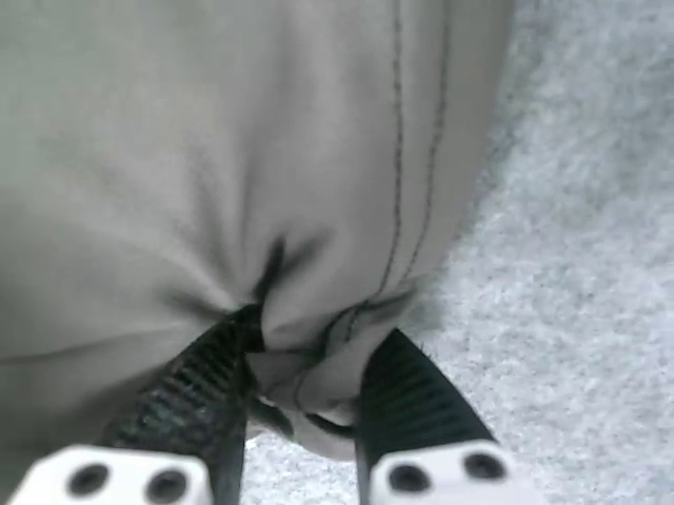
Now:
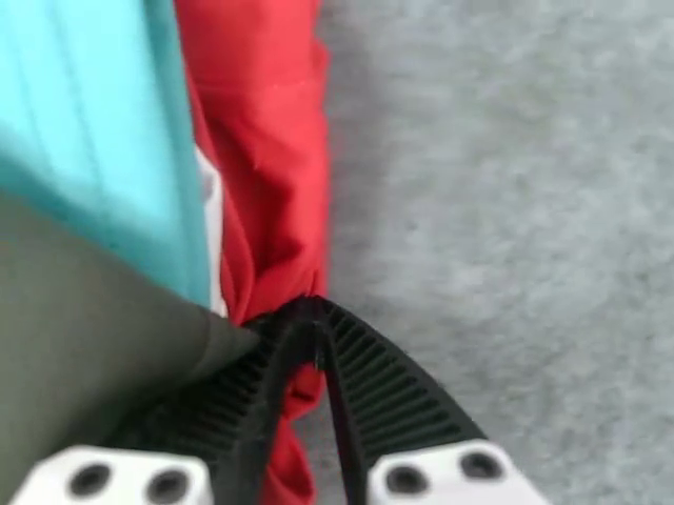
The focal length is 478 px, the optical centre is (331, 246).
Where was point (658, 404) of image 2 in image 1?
out of view
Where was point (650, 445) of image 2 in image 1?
out of view
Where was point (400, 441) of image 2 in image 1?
on the gripper
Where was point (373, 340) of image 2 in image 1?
on the gripper
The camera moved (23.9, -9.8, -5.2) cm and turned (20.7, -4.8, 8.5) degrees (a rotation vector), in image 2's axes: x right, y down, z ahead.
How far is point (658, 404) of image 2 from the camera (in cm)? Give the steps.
Match in image 1: out of view, so can't triangulate
Depth by eye ~ 11.9 cm
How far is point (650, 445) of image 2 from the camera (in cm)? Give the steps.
Match in image 1: out of view, so can't triangulate
Depth by eye ~ 12.2 cm
